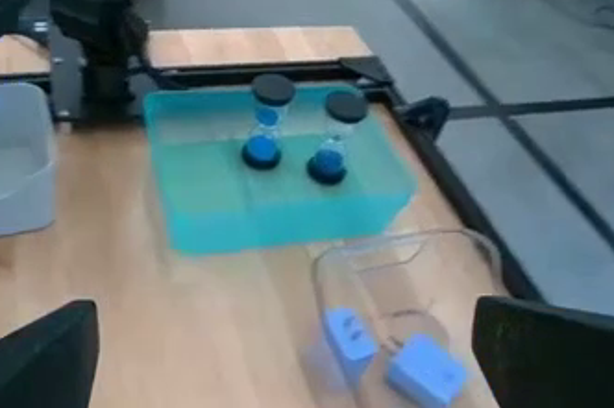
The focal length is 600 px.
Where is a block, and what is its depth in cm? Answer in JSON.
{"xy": [422, 375], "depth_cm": 50.2}
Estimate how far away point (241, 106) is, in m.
0.71
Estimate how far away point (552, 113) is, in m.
2.40
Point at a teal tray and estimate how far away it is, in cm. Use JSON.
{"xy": [307, 216], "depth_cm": 59.5}
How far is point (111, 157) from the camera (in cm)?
67.0
